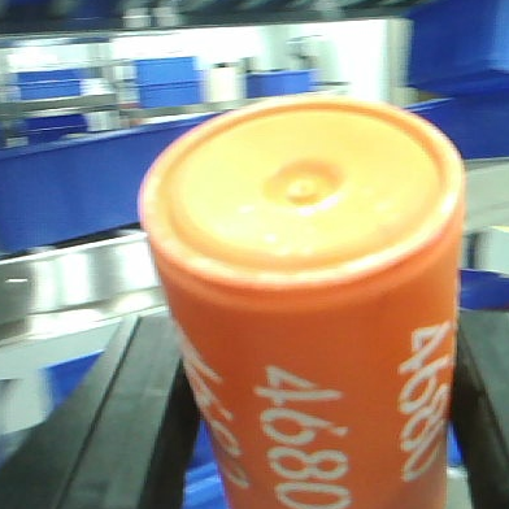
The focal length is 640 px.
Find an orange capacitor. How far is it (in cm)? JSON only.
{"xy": [304, 318], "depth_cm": 7.6}
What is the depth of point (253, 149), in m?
0.095
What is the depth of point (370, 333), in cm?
7.8
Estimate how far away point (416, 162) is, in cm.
8.9
